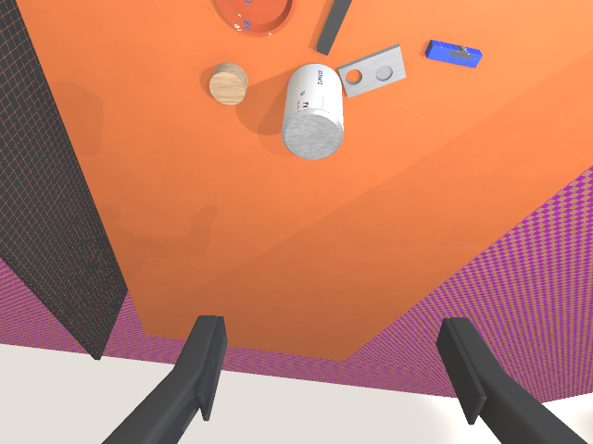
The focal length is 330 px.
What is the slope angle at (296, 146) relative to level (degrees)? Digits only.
0
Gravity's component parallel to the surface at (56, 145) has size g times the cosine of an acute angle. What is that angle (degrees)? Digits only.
0
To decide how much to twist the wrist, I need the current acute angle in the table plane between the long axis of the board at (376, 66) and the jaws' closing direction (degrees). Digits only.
23
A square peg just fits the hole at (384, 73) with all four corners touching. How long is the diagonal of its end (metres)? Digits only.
0.021
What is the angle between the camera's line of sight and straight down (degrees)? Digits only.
52
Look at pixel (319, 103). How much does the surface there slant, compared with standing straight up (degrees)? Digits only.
0
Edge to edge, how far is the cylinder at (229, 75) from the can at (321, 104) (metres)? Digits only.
0.056
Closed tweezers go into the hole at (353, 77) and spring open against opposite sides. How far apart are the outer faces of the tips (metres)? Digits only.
0.022
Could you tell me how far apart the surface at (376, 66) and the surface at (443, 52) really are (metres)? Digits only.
0.078
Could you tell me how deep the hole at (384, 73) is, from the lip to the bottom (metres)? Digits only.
0.006
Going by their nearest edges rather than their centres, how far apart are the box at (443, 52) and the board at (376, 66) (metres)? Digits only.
0.027
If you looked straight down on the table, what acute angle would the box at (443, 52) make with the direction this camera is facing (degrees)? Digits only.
83
